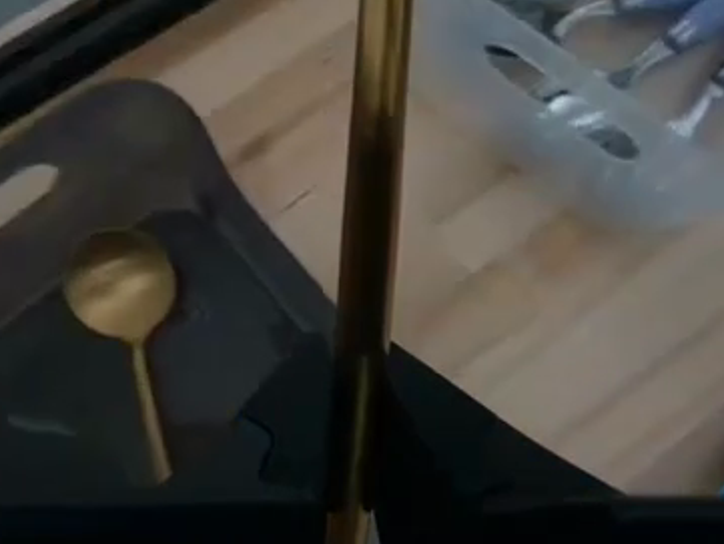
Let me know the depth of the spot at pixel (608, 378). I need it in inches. Around 9.8 inches
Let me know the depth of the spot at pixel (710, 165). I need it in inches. Around 10.6 inches
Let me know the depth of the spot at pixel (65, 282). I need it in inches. Around 8.5 inches
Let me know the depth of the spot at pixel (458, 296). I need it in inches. Around 9.8 inches
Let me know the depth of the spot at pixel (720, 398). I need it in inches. Around 9.9 inches
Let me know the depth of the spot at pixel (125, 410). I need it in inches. Around 8.8 inches
